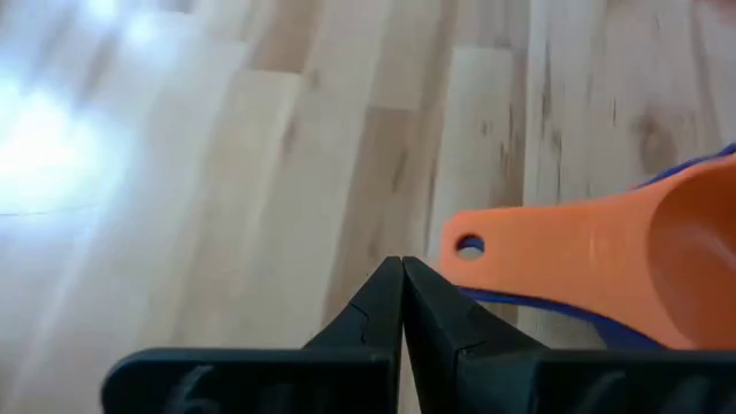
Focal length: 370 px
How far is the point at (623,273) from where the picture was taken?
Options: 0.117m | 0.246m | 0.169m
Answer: 0.117m
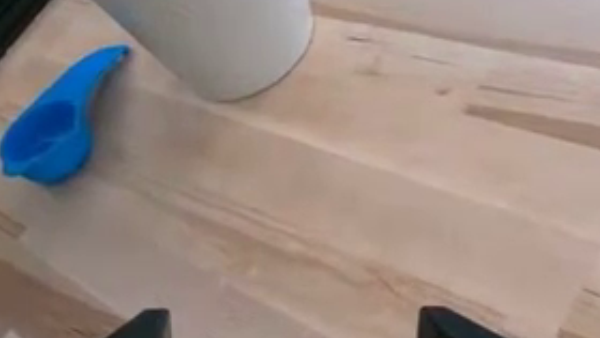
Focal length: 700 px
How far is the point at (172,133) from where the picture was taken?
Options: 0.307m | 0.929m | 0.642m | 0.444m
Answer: 0.444m
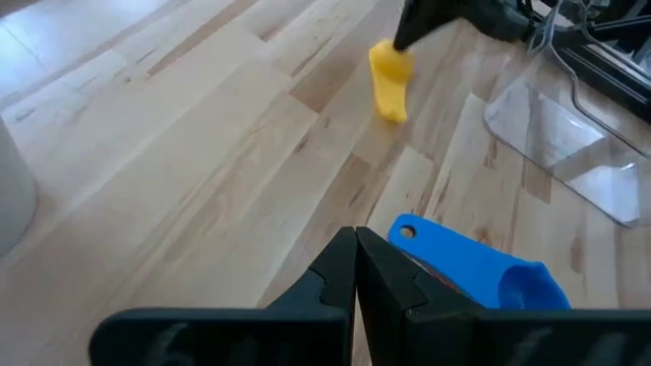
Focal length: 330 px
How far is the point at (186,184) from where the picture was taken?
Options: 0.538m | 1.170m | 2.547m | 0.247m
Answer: 0.247m
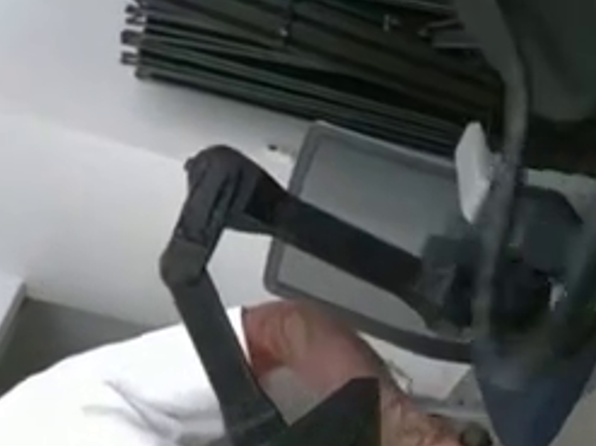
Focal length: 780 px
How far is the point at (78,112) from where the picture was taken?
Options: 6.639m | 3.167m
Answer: 3.167m
